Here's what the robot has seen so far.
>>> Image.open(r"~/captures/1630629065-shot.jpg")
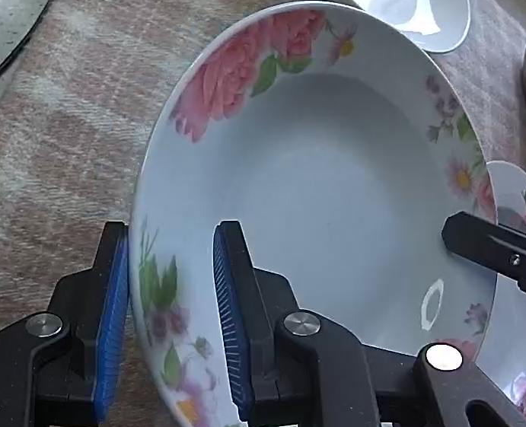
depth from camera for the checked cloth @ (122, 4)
Approximately 19.1 cm.
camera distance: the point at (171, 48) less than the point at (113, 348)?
no
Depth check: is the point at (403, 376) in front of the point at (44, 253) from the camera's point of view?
yes
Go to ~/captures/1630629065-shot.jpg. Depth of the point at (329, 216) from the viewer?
The point at (329, 216) sits about 18.8 cm away.
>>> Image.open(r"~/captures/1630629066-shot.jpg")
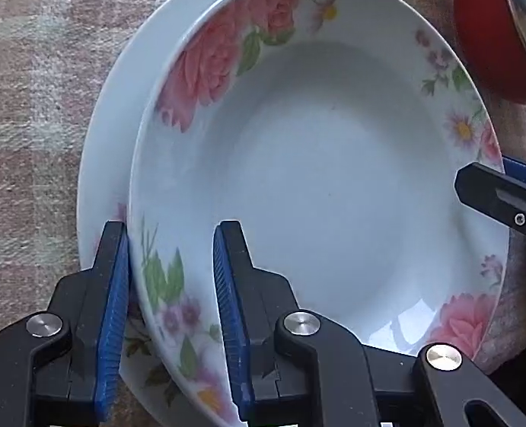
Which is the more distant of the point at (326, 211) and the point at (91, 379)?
That's the point at (326, 211).
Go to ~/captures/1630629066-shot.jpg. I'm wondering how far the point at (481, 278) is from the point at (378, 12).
Roughly 12.7 cm.
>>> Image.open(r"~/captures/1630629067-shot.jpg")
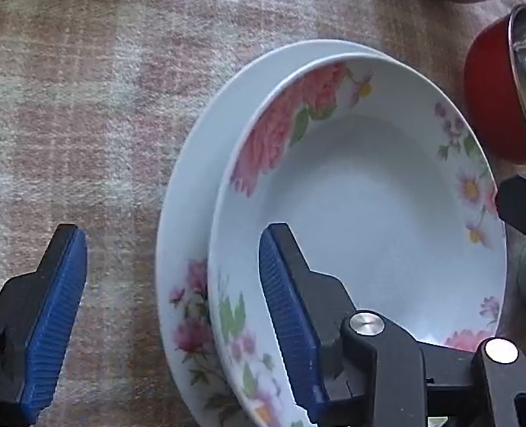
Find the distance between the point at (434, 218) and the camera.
Approximately 24.3 cm.
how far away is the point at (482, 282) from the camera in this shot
It's about 23.3 cm away.
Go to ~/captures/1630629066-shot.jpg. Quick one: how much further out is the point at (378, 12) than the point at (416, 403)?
Around 9.7 cm deeper.
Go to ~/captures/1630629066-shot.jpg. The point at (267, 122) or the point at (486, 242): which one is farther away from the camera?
The point at (486, 242) is further.
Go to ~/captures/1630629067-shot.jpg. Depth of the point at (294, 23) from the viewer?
About 22.7 cm.
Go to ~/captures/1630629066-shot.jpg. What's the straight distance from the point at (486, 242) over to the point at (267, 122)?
~12.0 cm
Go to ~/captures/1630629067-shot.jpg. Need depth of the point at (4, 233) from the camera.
It's roughly 14.9 cm from the lens.
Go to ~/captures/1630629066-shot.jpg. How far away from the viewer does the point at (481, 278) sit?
Around 20.0 cm.
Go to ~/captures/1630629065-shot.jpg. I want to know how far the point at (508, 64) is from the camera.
38.4 cm.
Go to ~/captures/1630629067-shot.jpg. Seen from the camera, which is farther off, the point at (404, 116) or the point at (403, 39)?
The point at (403, 39) is the farther one.
